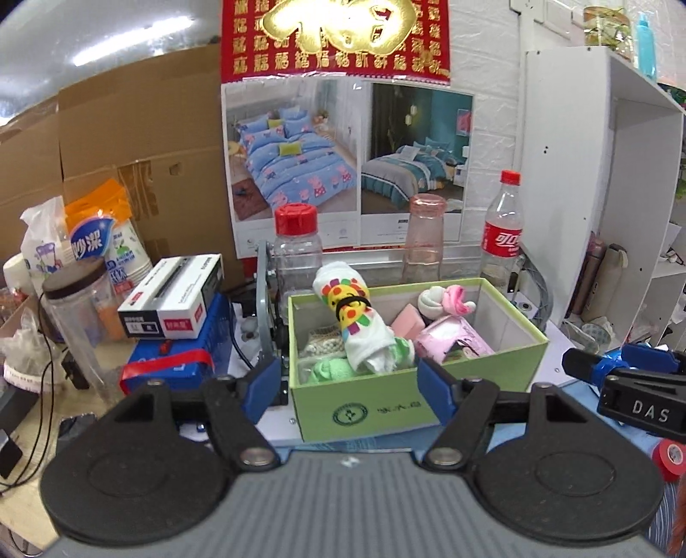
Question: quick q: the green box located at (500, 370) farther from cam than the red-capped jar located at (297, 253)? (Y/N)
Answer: N.

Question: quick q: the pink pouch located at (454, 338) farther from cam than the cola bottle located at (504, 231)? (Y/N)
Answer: N.

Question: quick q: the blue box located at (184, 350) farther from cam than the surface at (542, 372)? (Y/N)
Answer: N.

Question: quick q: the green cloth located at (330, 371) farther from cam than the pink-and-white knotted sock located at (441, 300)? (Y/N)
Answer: N.

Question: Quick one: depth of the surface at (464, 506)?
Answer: 4.4cm.

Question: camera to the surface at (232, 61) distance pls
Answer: 34.9cm.

